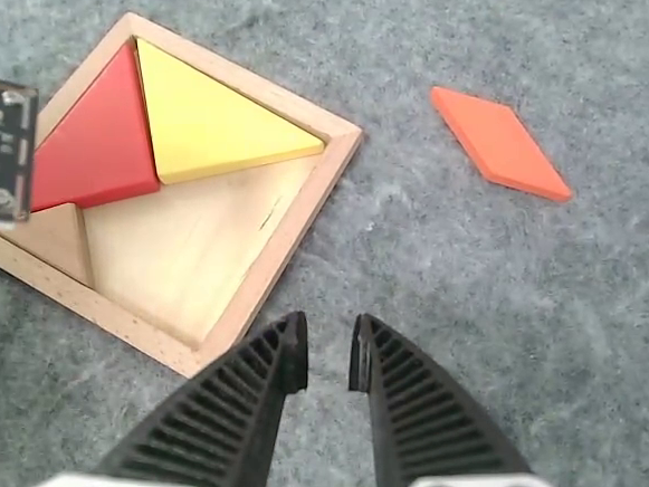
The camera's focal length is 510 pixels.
the red triangle at pixel (95, 143) observed depth: 8 in
depth at the yellow triangle at pixel (216, 127): 8 in
the spot at pixel (629, 316) camera distance: 8 in
